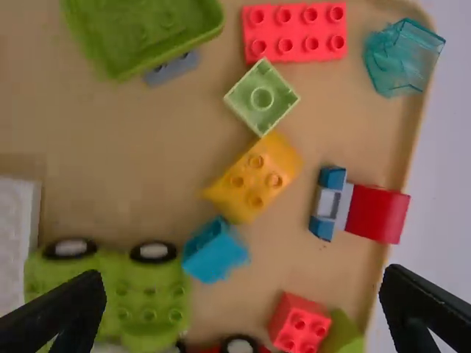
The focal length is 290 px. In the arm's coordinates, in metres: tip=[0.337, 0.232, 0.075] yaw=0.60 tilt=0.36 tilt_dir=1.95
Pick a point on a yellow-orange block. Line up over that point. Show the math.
Yellow-orange block: at (254, 179)
Where the gripper would land: (231, 219)
Error right in the picture ≈ 0.013 m
Error up in the picture ≈ 0.026 m
Picture right, in the arm's axes = (cos(yaw), sin(yaw)) = (cos(0.60), sin(0.60)) = (0.825, 0.565)
Picture up, in the arm's axes = (-sin(yaw), cos(yaw)) = (-0.565, 0.825)
Move = error right × picture right + error up × picture up = 0.013 × (0.825, 0.565) + 0.026 × (-0.565, 0.825) = (-0.004, 0.029) m
Goal = tip + move = (0.337, 0.232) + (-0.004, 0.029) = (0.333, 0.261) m
Distance to move = √((-0.004)² + 0.029²) = 0.029 m
Already lined up (within 0.02 m)? 0.029 ≥ 0.02, so no
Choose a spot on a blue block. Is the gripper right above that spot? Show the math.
Blue block: at (213, 252)
Where the gripper would land: (231, 219)
Error right in the picture ≈ -0.012 m
Error up in the picture ≈ -0.017 m
Picture right, in the arm's axes = (cos(yaw), sin(yaw)) = (cos(0.60), sin(0.60)) = (0.825, 0.565)
Picture up, in the arm's axes = (-sin(yaw), cos(yaw)) = (-0.565, 0.825)
Move = error right × picture right + error up × picture up = -0.012 × (0.825, 0.565) + (-0.017) × (-0.565, 0.825) = (0.000, -0.021) m
Goal = tip + move = (0.337, 0.232) + (0.000, -0.021) = (0.337, 0.211) m
Distance to move = √(0.000² + (-0.021)²) = 0.021 m
Lined up (within 0.02 m)? 0.021 ≥ 0.02, so no
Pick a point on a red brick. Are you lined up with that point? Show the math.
Red brick: at (295, 31)
Where the gripper would land: (231, 219)
Error right in the picture ≈ 0.039 m
Error up in the picture ≈ 0.114 m
Picture right, in the arm's axes = (cos(yaw), sin(yaw)) = (cos(0.60), sin(0.60)) = (0.825, 0.565)
Picture up, in the arm's axes = (-sin(yaw), cos(yaw)) = (-0.565, 0.825)
Move = error right × picture right + error up × picture up = 0.039 × (0.825, 0.565) + 0.114 × (-0.565, 0.825) = (-0.032, 0.116) m
Goal = tip + move = (0.337, 0.232) + (-0.032, 0.116) = (0.305, 0.348) m
Distance to move = √((-0.032)² + 0.116²) = 0.120 m
Lined up (within 0.02 m)? 0.120 ≥ 0.02, so no
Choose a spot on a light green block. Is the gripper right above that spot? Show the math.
Light green block: at (263, 97)
Where the gripper would land: (231, 219)
Error right in the picture ≈ 0.019 m
Error up in the picture ≈ 0.073 m
Picture right, in the arm's axes = (cos(yaw), sin(yaw)) = (cos(0.60), sin(0.60)) = (0.825, 0.565)
Picture up, in the arm's axes = (-sin(yaw), cos(yaw)) = (-0.565, 0.825)
Move = error right × picture right + error up × picture up = 0.019 × (0.825, 0.565) + 0.073 × (-0.565, 0.825) = (-0.026, 0.071) m
Goal = tip + move = (0.337, 0.232) + (-0.026, 0.071) = (0.311, 0.303) m
Distance to move = √((-0.026)² + 0.071²) = 0.076 m
Lined up (within 0.02 m)? 0.076 ≥ 0.02, so no
